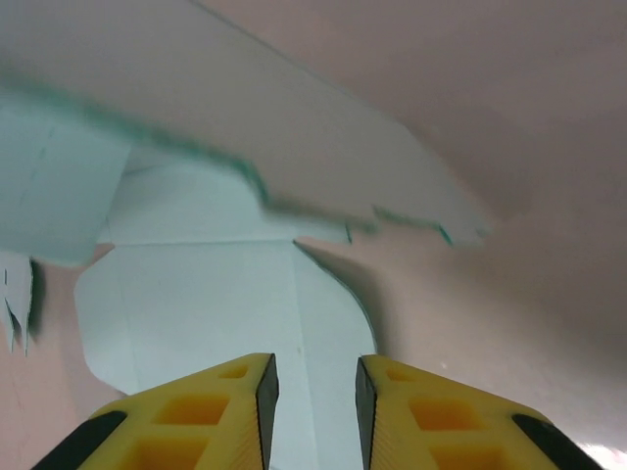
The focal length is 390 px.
What is the direct line distance between pixel column 618, row 113 and the box @ column 197, row 295 in centimeters? 16.7 centimetres or so.
I'm checking: the box @ column 197, row 295 further than 30 centimetres from the camera? No
What distance separates pixel column 187, row 240 from the camera in centimeters? It's roughly 18.2 centimetres from the lens.
How far is pixel column 137, row 325 from where the picture was taken in centimeters? Around 22.5 centimetres.
Depth estimate for pixel column 498, row 65, please. (in centimeters) The depth is 9.5 centimetres.
